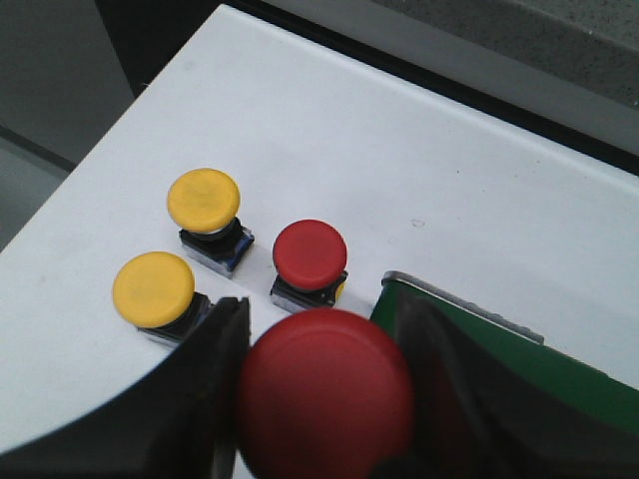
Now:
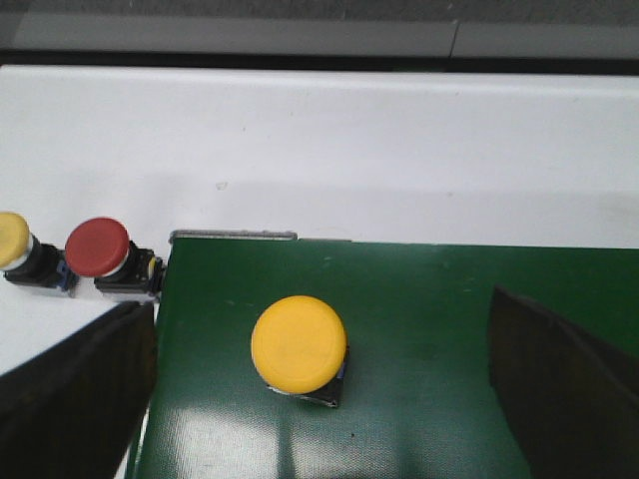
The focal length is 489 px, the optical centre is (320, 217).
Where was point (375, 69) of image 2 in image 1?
[620, 164]
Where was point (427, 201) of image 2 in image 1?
out of view
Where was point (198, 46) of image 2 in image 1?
[438, 64]
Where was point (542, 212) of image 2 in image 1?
out of view
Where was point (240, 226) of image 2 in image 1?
[427, 277]
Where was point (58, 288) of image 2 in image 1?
[223, 265]
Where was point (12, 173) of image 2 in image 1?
[204, 118]
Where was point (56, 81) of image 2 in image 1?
[275, 41]
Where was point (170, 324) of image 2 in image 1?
hidden
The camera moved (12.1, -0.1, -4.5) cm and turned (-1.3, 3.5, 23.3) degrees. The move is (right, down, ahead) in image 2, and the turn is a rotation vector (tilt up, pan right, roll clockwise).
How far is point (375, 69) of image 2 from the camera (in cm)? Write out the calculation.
In image 1: (620, 164)
Lens distortion: small
Corrected for the turn = (620, 164) rotated by (1.3, -3.5, -23.3) degrees = (537, 49)
Parallax in x = 537 - 375 = 162 px
Pixels from centre = 537 - 320 = 217 px
Depth = (focal length * move right - pixels from centre * move ahead) / parallax = (489 * 12.1 - 217 * (-4.5)) / 162 = (5916.9 - (-976.5)) / 162 = 6893.4 / 162 = 42.6 cm
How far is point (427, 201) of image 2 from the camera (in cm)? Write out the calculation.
In image 1: out of view, so can't triangulate
Depth ~ 37.1 cm
